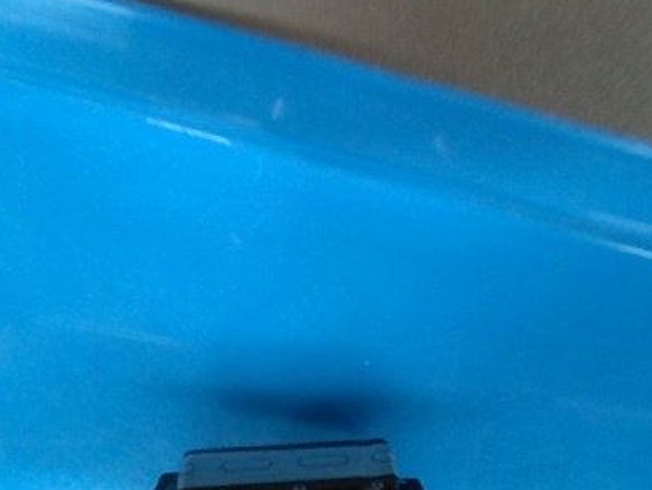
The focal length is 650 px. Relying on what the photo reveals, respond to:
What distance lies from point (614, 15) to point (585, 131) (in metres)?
0.022

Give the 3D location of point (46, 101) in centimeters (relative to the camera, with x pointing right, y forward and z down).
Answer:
(-5.8, 13.7, -3.0)

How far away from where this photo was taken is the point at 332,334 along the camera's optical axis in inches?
6.06

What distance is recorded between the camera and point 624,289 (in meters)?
0.144

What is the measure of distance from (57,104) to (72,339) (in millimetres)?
57

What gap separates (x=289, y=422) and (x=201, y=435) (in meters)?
0.024

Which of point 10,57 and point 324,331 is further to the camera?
point 324,331

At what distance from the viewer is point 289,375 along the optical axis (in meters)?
0.159

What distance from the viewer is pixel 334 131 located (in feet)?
0.433

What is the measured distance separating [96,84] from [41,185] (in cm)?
2.9

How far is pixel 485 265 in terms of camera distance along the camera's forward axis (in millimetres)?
144

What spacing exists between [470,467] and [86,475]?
0.105 metres

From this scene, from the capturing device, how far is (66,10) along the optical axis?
124 mm

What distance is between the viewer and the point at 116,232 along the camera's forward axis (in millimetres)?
148

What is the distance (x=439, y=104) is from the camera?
0.420 ft

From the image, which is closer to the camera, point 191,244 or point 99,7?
point 99,7

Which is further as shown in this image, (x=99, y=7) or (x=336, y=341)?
(x=336, y=341)

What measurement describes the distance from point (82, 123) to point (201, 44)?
0.106 ft

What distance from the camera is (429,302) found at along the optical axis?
5.86 inches

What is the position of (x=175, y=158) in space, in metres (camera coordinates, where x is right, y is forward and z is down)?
(-0.032, 0.140, -0.018)

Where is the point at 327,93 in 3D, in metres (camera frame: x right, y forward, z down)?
(0.000, 0.129, -0.029)
